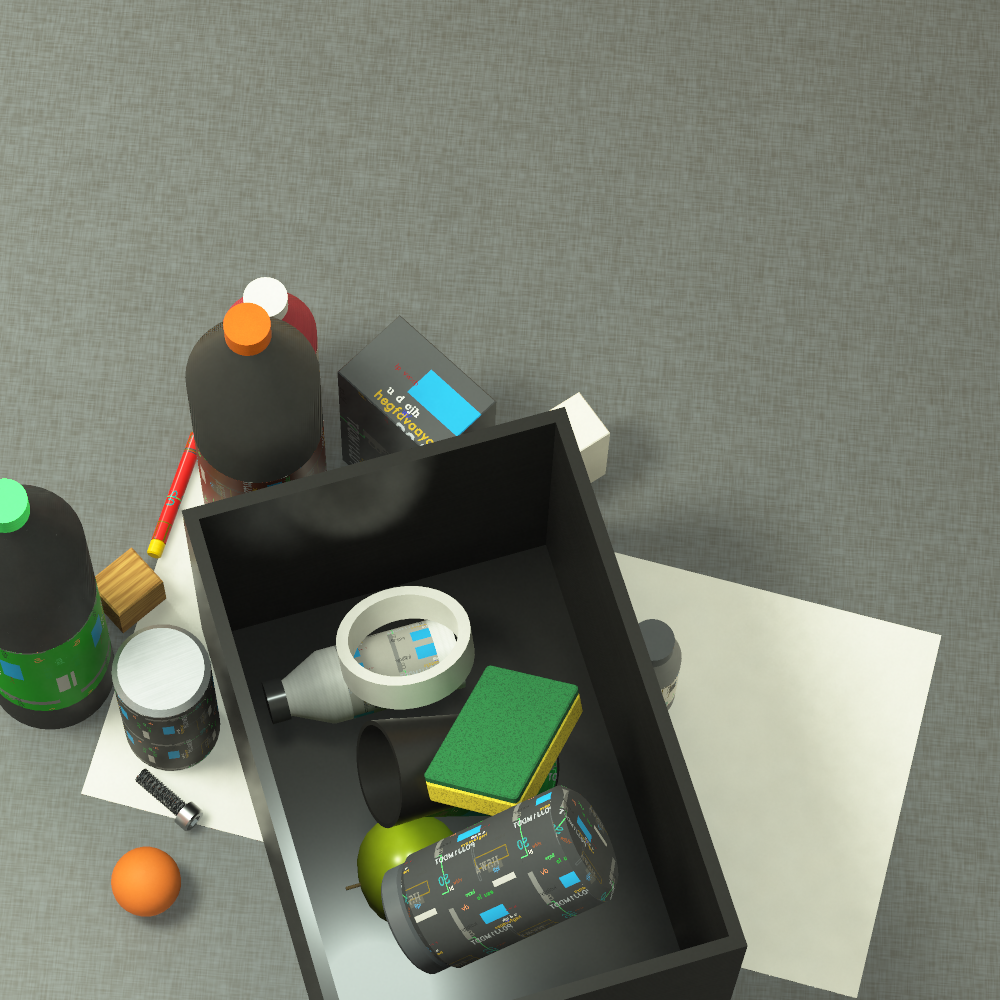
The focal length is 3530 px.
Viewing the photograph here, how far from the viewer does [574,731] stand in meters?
2.46

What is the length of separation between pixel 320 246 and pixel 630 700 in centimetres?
48.0

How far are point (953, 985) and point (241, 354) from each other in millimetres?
653

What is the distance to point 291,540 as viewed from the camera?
2363mm

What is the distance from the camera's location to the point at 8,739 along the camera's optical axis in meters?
2.46

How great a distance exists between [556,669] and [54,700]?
351mm

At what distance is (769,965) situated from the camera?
2.40 meters

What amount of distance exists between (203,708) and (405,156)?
49.6cm

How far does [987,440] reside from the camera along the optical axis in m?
2.56

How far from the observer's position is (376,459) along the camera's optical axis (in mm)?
2301

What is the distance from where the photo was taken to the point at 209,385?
2.28 metres

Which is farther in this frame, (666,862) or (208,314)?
(208,314)

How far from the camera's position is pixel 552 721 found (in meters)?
2.26

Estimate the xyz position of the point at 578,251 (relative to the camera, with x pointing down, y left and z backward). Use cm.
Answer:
(-18.4, -5.8, -260.8)

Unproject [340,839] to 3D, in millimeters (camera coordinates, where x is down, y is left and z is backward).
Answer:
(234, 110, -2428)

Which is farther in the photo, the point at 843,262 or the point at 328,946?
the point at 843,262

